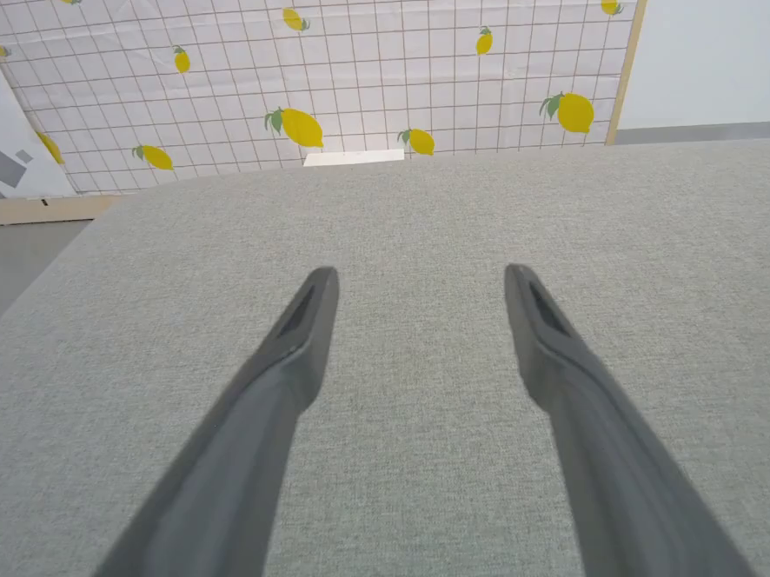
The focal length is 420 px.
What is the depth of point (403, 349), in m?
0.234
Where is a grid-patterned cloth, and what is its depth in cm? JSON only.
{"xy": [384, 71], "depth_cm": 84.3}
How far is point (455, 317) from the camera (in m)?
0.249
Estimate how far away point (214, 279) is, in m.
0.295
